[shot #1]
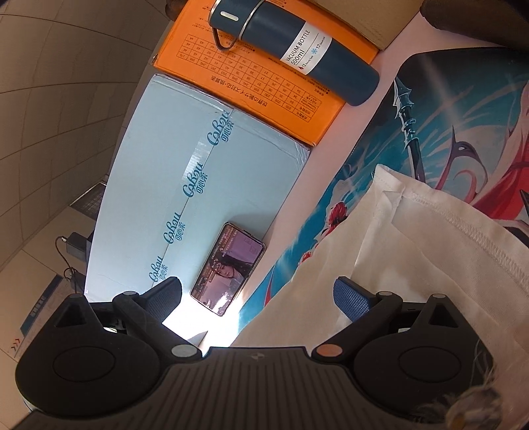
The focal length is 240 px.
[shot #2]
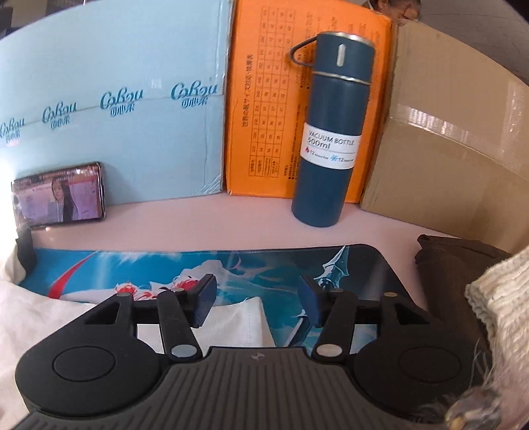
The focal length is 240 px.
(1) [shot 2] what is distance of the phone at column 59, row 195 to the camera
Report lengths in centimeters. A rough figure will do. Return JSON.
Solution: {"value_cm": 25}
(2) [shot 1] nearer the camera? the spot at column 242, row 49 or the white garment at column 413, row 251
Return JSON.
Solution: {"value": "white garment at column 413, row 251"}
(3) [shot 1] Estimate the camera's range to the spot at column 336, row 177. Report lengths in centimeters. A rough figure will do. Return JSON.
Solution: {"value_cm": 26}
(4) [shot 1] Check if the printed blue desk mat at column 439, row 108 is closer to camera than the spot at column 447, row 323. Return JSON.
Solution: {"value": false}
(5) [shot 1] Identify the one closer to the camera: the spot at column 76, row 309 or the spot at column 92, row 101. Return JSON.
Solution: {"value": "spot at column 76, row 309"}
